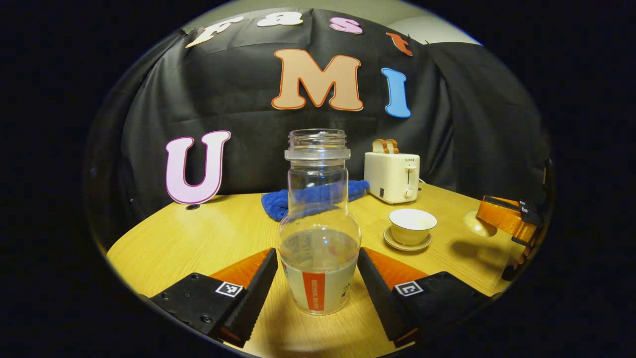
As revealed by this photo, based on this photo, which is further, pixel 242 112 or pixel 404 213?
pixel 242 112

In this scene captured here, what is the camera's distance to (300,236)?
0.087 metres

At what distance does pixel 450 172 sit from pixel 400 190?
461 millimetres

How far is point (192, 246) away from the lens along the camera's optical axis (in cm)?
20.4

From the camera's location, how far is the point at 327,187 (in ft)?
0.276

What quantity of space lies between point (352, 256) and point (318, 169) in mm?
67

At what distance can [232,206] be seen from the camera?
43.3 cm

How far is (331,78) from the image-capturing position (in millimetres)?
466

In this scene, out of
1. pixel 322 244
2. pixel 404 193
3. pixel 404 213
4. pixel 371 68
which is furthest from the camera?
pixel 371 68

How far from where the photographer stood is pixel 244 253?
215mm

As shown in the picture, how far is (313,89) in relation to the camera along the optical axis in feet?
1.538

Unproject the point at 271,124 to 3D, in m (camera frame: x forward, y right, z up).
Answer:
(0.488, -0.157, 0.226)

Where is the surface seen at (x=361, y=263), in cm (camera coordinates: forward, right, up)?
(12.1, 3.9, -8.1)

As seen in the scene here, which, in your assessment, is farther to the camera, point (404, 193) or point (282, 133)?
point (282, 133)

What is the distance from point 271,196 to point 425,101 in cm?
82.5

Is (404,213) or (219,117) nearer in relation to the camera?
(404,213)

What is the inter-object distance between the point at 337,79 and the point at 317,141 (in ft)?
1.894

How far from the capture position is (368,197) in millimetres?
517

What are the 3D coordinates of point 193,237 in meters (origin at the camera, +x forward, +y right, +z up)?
(0.236, -0.256, -0.126)

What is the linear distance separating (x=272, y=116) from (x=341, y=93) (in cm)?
26.9

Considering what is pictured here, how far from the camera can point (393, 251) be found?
211mm

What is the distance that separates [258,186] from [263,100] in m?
0.350

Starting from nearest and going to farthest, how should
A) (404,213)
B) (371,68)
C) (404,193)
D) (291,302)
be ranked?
(291,302) → (404,213) → (404,193) → (371,68)
